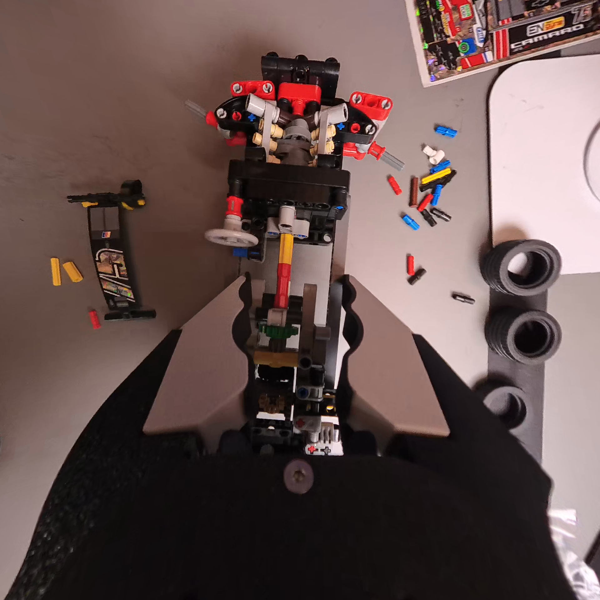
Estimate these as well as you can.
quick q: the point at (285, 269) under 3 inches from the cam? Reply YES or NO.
NO
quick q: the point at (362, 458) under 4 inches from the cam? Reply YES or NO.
YES
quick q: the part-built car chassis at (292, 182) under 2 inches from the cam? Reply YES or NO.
NO
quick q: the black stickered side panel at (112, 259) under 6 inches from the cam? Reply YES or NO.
NO
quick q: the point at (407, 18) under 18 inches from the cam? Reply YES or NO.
YES
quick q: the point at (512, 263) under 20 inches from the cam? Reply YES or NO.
YES
